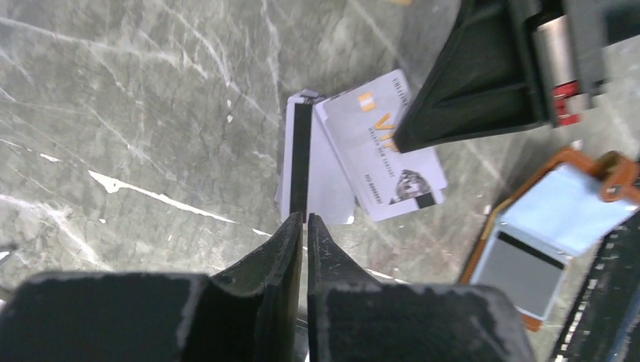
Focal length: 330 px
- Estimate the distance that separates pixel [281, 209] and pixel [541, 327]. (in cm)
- About 28.2 cm.
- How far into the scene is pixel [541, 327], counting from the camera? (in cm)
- Estimated at 31.2 cm.
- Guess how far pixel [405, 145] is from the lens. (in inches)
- Close to 8.3 in.
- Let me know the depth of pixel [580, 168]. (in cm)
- The depth is 24.8 cm.
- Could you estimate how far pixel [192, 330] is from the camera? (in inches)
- Pixel [192, 330] sits about 1.3 in away.
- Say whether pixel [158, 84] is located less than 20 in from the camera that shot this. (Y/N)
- Y
